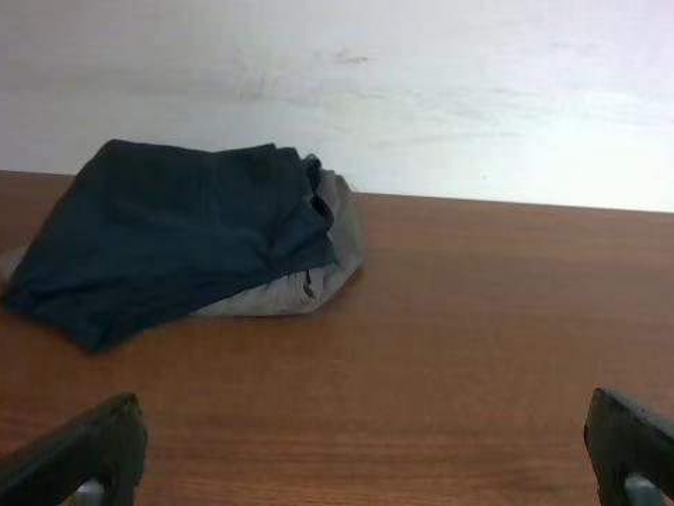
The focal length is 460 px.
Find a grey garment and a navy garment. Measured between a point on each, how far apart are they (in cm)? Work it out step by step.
Grey garment: at (294, 294), depth ≈ 36.9 cm
Navy garment: at (181, 225), depth ≈ 39.9 cm
Difference across the image ≈ 11.9 cm
Depth difference = 39.9 − 36.9 = 3.0 cm
Straight-line distance = √(difference across the image² + depth difference²) = √(11.9² + 3.0²) = 12.3 cm
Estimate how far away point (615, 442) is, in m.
0.085
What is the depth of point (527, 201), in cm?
62.5
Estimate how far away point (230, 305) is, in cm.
37.6
